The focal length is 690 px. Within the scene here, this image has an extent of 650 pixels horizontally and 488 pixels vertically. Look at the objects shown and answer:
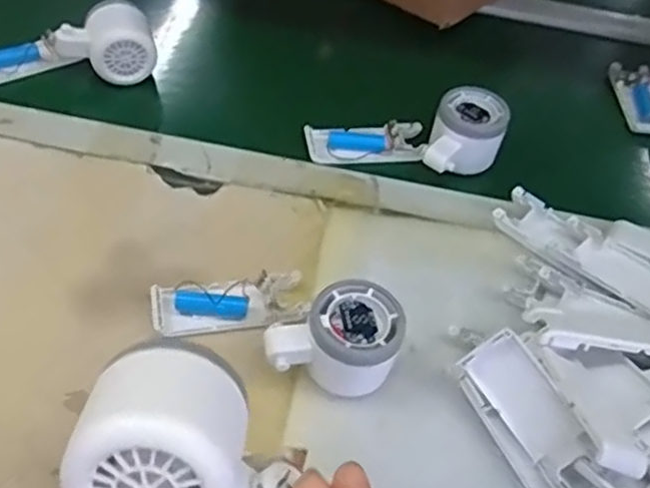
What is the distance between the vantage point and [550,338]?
43.5 cm

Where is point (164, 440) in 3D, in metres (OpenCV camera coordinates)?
(-0.051, 0.062, 0.215)

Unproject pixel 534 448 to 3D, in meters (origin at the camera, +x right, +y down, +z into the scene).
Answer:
(0.127, 0.124, 0.416)

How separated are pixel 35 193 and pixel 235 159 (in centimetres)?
16.2

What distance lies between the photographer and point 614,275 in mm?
509

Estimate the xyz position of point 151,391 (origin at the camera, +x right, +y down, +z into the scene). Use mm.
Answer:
(-57, 49, 225)

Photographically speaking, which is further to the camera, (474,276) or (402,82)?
(402,82)

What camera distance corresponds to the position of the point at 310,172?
1.918ft

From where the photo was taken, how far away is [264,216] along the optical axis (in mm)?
543

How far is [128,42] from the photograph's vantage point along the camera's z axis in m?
0.61

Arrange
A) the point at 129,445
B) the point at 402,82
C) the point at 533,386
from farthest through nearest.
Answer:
the point at 402,82
the point at 533,386
the point at 129,445

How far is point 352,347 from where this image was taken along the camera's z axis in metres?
0.41

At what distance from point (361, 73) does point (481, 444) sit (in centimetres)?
39.4

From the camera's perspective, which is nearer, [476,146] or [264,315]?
[264,315]

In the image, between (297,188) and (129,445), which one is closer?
(129,445)

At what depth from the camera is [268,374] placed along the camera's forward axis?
44.8 centimetres

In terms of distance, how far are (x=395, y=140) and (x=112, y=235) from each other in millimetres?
254

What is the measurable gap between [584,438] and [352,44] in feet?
1.50

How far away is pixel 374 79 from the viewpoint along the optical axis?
26.87 inches

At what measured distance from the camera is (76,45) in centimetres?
61.2

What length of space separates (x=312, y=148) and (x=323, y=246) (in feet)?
0.35

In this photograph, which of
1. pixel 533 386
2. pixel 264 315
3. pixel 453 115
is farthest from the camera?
pixel 453 115

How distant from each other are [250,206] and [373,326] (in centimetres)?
17.2
